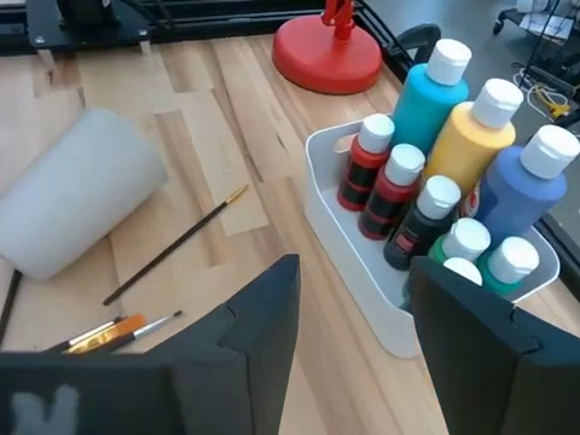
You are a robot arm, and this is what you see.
For the gripper to line itself up with the blue paint bottle at column 436, row 91, does it need to move left or right? -> Right
is the white tray at column 340, row 231 too far away for the fingertips if they can only reach 10in? -> No
In this photo, which way must the white tray at column 340, row 231 travel vertically to reach the blue paint bottle at column 436, row 91: up or down? -> Up
